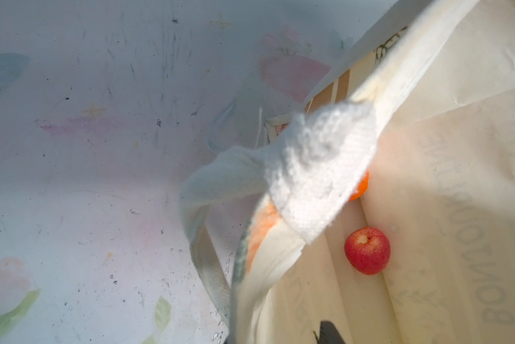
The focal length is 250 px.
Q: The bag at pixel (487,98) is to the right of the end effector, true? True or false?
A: true
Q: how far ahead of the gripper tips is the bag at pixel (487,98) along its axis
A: About 5.2 in along the axis.
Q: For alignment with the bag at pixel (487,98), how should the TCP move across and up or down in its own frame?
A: It's 6.1 in to the right and 2.4 in up.
